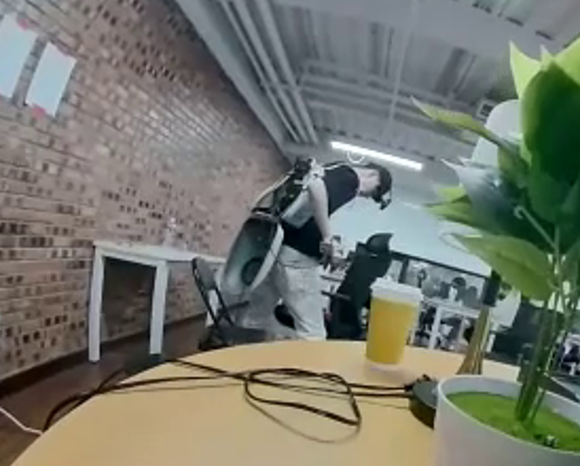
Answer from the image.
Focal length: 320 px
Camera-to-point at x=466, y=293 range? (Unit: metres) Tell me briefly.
3.41 metres from the camera.
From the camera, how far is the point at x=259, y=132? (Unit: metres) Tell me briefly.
About 4.17 metres.
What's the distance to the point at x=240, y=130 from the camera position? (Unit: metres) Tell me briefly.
The camera is 3.75 metres from the point at x=240, y=130.
